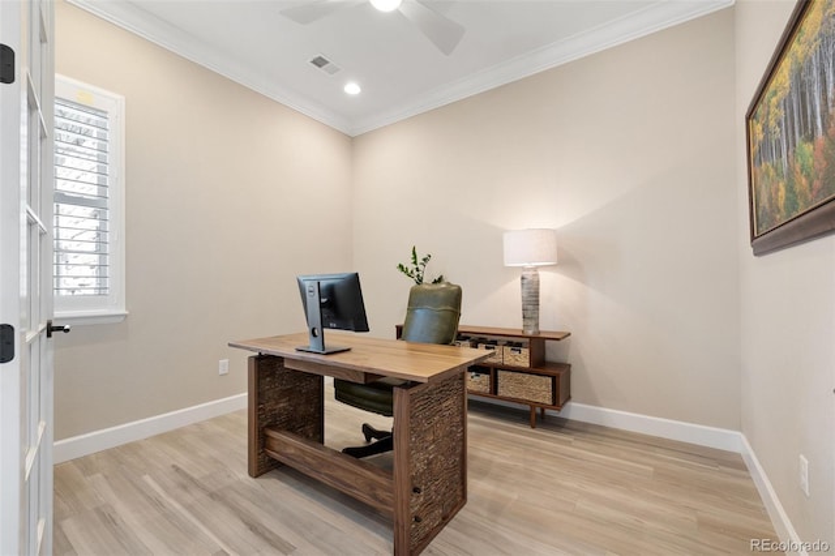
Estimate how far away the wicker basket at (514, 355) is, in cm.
288.1
